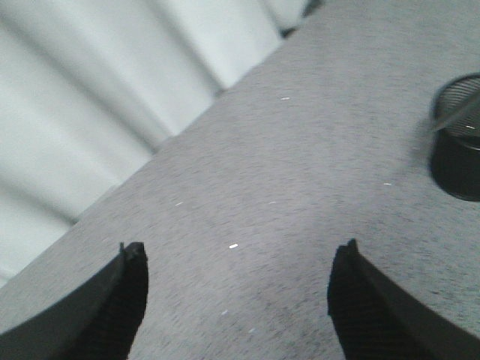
from the fingertips, is the bucket seen at (459, 157) under 42 centimeters away
=> Yes.
